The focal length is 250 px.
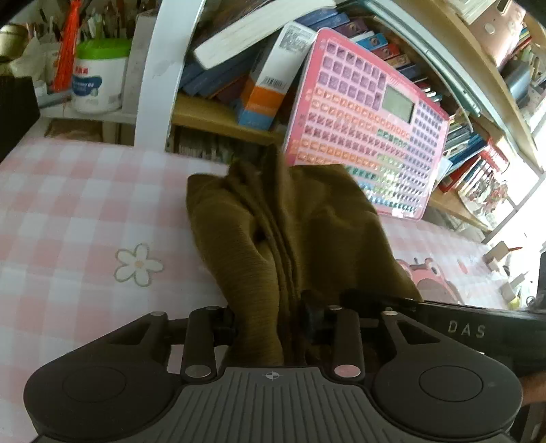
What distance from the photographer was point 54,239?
148 mm

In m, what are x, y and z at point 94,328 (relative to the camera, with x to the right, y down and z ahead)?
(-0.117, 0.061, 0.128)

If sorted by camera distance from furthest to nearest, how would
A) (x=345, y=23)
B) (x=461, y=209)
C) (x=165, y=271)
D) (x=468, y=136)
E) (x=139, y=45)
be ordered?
1. (x=461, y=209)
2. (x=468, y=136)
3. (x=345, y=23)
4. (x=139, y=45)
5. (x=165, y=271)

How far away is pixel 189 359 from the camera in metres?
0.064

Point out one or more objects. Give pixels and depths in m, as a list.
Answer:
- pink-and-white checked tablecloth (85,204): 0.181 m
- bunched olive-brown ribbed garment (290,221): 0.178 m
- leaning pink plastic button board (369,129): 0.297 m

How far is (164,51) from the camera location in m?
0.182

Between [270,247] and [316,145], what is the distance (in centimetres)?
17.7

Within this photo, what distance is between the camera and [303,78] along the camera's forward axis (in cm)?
23.8

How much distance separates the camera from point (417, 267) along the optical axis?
328 mm

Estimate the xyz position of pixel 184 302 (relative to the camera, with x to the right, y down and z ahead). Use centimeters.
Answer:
(-6.4, 4.9, 17.1)

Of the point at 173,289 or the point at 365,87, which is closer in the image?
the point at 173,289

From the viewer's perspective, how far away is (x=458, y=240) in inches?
19.28

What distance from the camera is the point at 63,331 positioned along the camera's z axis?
0.379ft

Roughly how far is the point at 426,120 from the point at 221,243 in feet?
1.272

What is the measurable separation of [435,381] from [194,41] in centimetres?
30.4

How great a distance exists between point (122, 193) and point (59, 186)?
7.1cm

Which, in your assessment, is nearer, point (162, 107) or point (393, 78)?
point (162, 107)

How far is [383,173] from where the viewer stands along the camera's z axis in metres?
0.338
